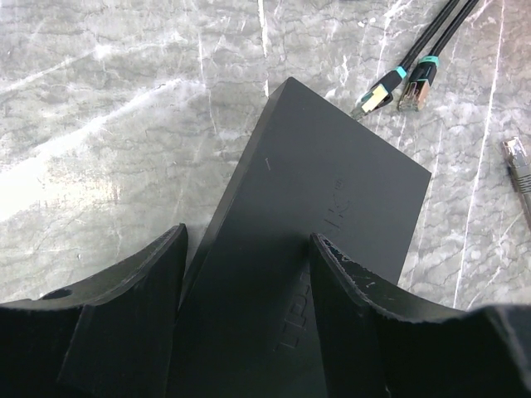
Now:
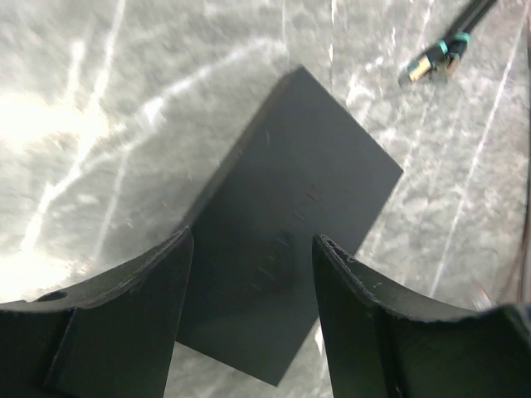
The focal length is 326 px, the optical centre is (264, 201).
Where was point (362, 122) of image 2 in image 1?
hidden
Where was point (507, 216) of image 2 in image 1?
[525, 264]
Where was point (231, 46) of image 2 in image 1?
[133, 91]
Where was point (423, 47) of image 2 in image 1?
[382, 75]
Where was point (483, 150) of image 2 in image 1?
[480, 186]
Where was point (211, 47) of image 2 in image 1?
[105, 94]
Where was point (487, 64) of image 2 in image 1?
[466, 88]
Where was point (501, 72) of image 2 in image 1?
[486, 96]
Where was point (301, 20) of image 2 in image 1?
[224, 55]
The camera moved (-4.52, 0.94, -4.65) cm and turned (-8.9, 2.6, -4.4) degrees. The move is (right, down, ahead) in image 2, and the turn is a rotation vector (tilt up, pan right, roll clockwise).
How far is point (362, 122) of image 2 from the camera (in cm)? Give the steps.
Match in image 1: hidden, so can't triangulate
Depth ≈ 22.9 cm
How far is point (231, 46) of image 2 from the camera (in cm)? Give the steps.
Match in image 1: (133, 91)
Lens distortion: small
Without the rotation = (133, 91) rotated by (8.9, -2.6, 4.4) degrees = (117, 16)
Disparity in x = 117 − 231 = -114 px
Pixels from centre = 117 − 264 = -147 px
Depth = (focal length × move right − pixels from centre × move ahead) ÷ disparity = (326 × (-4.52) − (-147) × (-4.65)) ÷ (-114) = (-1473.52 − 683.55) ÷ (-114) = -2157.07 ÷ (-114) = 18.9 cm
